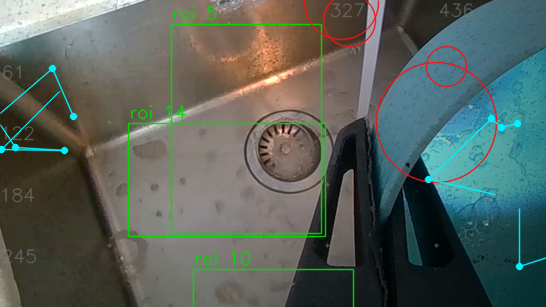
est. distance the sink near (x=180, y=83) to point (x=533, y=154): 429 millimetres
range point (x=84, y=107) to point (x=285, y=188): 252 millimetres
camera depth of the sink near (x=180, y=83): 522 millimetres
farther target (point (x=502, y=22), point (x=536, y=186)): point (x=536, y=186)
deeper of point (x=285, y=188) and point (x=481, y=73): point (x=285, y=188)
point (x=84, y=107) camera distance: 490 millimetres
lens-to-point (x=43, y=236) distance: 389 millimetres
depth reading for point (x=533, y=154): 152 millimetres
